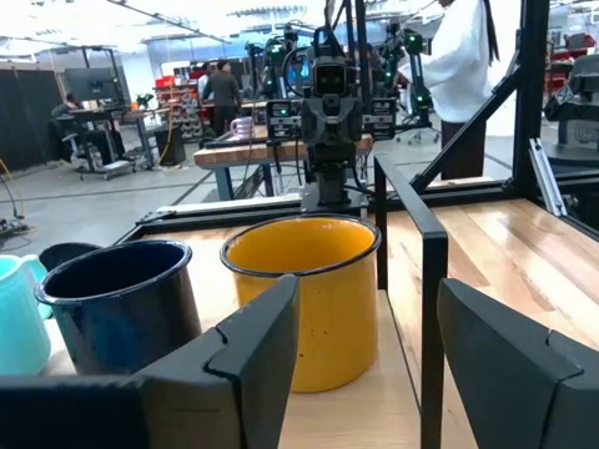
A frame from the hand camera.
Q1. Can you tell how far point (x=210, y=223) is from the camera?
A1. Its depth is about 2.7ft.

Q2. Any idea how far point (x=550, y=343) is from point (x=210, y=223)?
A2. 2.6ft or so.

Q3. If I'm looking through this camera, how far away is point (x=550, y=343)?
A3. Around 0.2ft.

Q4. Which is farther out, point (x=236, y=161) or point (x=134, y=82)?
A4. Point (x=134, y=82), it's more distant.

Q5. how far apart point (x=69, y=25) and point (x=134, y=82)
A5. I'd say 2.6ft.

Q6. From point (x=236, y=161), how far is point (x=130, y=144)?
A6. It's about 12.3ft.

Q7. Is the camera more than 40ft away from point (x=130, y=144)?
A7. nope

